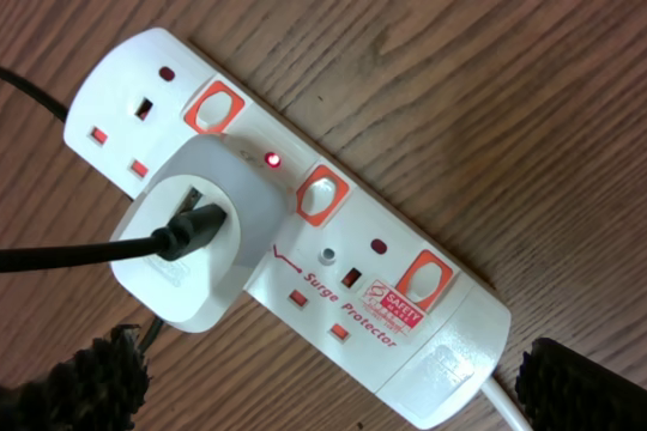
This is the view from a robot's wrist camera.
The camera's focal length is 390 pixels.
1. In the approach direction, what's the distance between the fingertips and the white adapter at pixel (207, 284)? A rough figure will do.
~35 millimeters
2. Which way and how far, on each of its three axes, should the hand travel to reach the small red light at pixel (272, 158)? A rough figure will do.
27 millimeters left, 27 millimeters up, 77 millimeters forward
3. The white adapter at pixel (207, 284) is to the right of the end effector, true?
no
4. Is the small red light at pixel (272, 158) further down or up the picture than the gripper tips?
up
